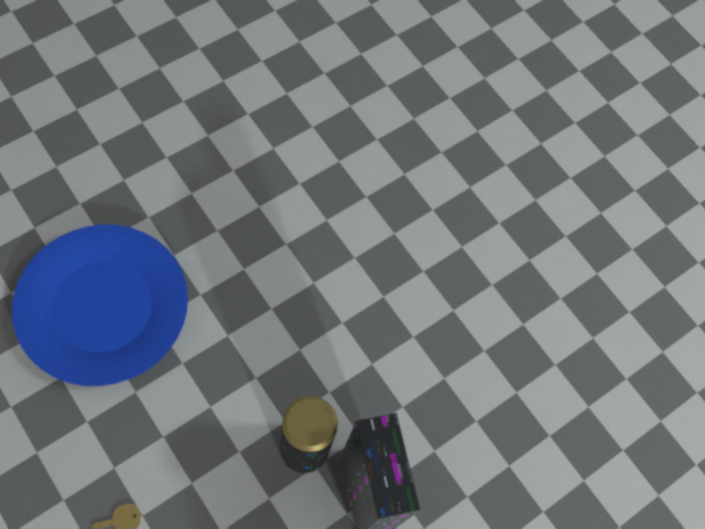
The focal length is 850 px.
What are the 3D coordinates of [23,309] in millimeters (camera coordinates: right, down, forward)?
(-365, 50, 943)

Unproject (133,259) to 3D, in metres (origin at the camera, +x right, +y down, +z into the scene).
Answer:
(-0.253, -0.006, 0.984)

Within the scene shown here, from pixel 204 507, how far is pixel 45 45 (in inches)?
24.45

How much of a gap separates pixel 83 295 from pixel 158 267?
8.9 cm

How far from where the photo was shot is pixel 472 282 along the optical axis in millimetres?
1021

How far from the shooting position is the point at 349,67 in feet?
3.689

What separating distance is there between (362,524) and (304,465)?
0.083 meters

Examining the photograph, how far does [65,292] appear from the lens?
0.965 meters

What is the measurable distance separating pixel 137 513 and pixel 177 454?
72mm

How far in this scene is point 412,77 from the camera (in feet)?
3.699

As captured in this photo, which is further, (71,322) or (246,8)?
(246,8)

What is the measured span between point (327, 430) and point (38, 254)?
41.0cm

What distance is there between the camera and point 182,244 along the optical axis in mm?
1005

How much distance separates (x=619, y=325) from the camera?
1017mm

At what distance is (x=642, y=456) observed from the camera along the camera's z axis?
3.144ft

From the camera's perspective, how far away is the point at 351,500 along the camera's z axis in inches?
34.97

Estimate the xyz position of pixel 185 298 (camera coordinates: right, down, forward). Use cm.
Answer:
(-18.9, 3.8, 96.4)

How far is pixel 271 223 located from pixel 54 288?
0.260m

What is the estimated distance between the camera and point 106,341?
94.7cm

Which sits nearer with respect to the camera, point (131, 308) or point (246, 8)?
point (131, 308)
